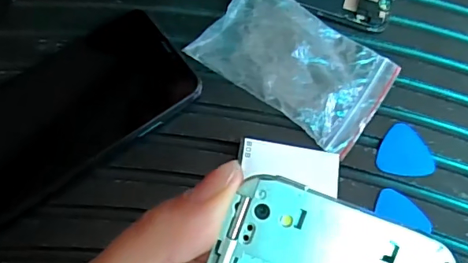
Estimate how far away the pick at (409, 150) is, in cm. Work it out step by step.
Edges: (375, 160), (435, 160)
True size ≈ 3.3 cm
Size in the image = 435 − 375 = 60 px
Focal length ≈ 480 px
Depth = focal length × true size / size in the image = 480 × 3.3 / 60 = 26.4 cm
